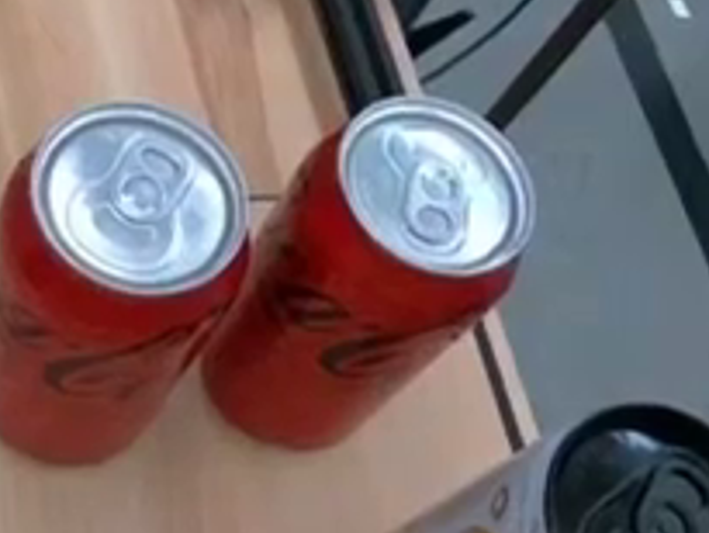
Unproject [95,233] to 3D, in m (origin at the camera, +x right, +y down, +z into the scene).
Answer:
(-0.061, -0.008, 0.262)

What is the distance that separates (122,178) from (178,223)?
0.017 metres

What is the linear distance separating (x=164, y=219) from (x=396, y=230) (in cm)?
6.1

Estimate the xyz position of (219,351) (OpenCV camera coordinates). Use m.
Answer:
(-0.044, 0.027, 0.367)

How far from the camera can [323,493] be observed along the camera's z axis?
1.276 ft

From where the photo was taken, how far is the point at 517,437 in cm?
46.4

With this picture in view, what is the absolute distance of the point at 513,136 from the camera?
1742 millimetres

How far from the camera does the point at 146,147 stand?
279 mm

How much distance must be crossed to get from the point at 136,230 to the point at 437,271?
77 mm

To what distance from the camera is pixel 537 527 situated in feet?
0.776

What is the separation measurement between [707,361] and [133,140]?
149.9 cm

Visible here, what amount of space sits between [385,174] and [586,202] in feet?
4.792

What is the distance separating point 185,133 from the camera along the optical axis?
28.5 cm

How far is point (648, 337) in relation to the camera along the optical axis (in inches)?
65.17

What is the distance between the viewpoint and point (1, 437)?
0.346 metres

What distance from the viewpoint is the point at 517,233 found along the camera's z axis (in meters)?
0.312

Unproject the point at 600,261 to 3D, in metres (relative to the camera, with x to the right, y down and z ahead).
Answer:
(0.326, -0.001, 1.687)
